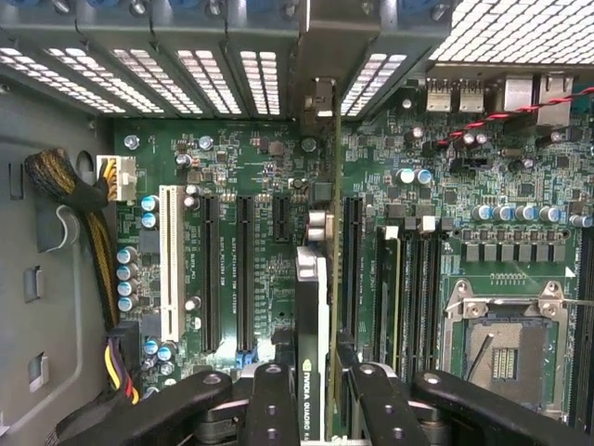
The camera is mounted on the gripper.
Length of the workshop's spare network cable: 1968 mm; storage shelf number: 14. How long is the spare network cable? The spare network cable is 1968 mm long.
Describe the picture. A black gripper reaches into an open computer case, with its jaws around a graphics card above a green motherboard full of slots, capacitors and cables.
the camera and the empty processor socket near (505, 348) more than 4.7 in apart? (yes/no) yes
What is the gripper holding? The gripper's jaws are around an NVIDIA Quadro graphics card.
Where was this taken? It was taken inside an open metal computer case.
